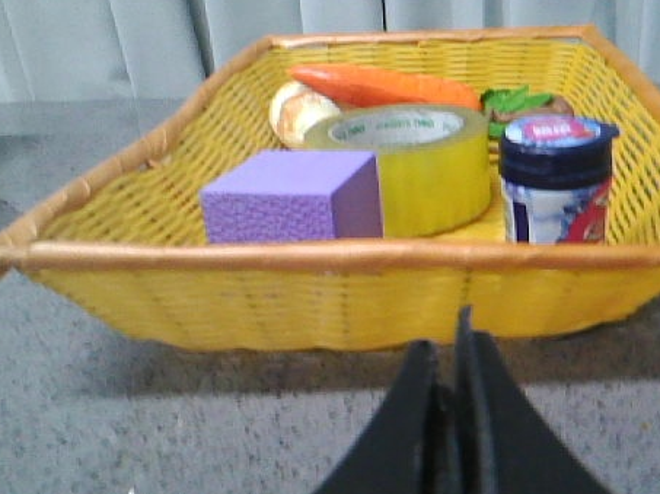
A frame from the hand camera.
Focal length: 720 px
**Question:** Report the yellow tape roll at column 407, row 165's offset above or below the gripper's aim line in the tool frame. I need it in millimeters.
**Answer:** down 47

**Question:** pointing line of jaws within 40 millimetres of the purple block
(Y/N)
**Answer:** N

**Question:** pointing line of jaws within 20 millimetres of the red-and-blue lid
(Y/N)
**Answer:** N

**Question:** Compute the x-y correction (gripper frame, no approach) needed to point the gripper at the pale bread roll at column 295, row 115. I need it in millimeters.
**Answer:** left 106, then down 52

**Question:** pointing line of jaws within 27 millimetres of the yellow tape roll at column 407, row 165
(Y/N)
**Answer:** N

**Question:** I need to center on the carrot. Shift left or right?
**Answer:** left

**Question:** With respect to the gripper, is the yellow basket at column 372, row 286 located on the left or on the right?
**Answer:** left

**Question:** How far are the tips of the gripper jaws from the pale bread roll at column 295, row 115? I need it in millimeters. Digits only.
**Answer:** 407

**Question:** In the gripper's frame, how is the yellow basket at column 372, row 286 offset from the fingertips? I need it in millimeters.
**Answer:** left 28, then down 52, then forward 136

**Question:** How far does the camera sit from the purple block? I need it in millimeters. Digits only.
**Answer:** 293

